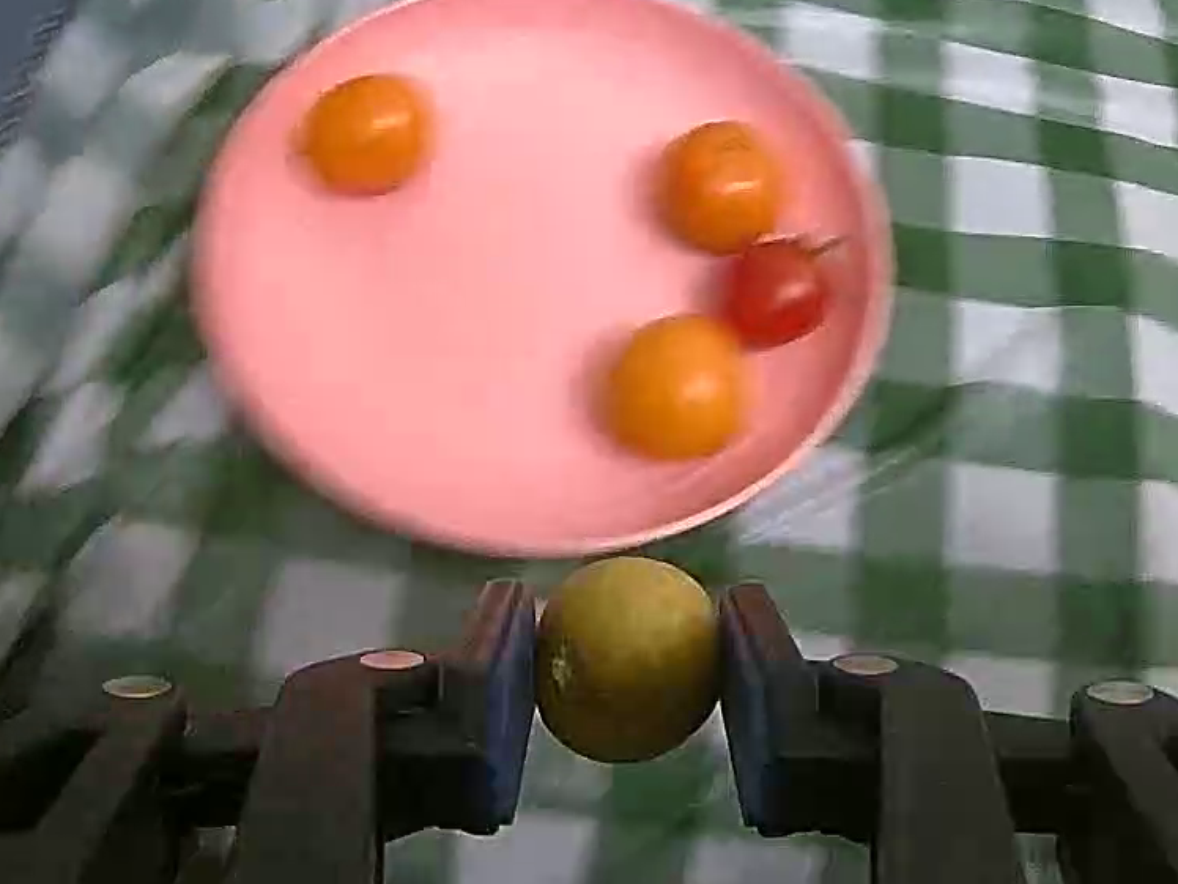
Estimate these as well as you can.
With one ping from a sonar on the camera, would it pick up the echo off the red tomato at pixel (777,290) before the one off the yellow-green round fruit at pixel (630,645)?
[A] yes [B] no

[B] no

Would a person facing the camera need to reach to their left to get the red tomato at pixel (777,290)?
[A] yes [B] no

[A] yes

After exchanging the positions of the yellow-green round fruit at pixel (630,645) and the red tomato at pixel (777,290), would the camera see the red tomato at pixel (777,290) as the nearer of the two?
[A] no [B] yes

[B] yes

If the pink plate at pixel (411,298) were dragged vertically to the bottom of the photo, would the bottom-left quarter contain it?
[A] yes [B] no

[A] yes

